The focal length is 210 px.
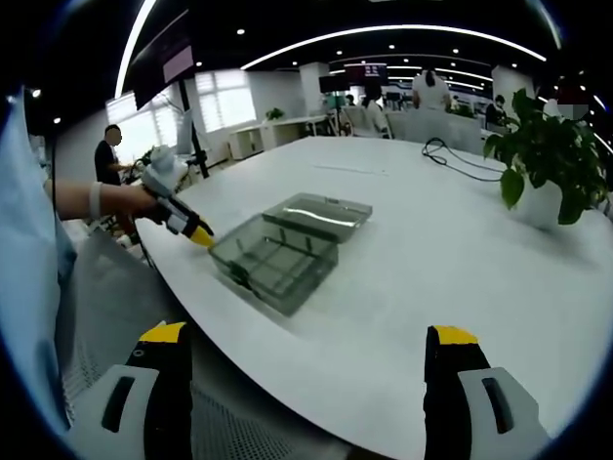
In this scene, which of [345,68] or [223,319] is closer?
[223,319]

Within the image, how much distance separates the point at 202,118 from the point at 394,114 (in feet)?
14.226

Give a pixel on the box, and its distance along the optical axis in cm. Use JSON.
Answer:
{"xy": [279, 256], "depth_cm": 31.9}

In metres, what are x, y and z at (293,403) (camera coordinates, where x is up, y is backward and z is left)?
(-0.158, -0.138, 0.013)

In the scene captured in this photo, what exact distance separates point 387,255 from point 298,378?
8.13 inches

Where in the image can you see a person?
[112,159]

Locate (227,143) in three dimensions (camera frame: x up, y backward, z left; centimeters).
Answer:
(218.7, -459.7, 196.9)

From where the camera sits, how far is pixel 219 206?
535 mm

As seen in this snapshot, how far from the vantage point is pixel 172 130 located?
351.4cm

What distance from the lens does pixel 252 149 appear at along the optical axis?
178.43 inches

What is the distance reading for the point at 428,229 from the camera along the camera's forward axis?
1.049ft

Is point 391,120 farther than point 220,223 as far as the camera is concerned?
Yes

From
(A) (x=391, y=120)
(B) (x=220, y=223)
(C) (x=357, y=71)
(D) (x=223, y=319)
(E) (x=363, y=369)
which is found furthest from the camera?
(C) (x=357, y=71)

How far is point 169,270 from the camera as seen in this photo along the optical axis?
32.7 centimetres

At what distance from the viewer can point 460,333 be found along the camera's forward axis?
2.99 inches

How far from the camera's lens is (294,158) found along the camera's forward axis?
0.841 meters

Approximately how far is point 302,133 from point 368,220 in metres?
4.216

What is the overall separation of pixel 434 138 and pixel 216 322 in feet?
2.878

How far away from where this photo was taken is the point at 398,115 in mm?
1571
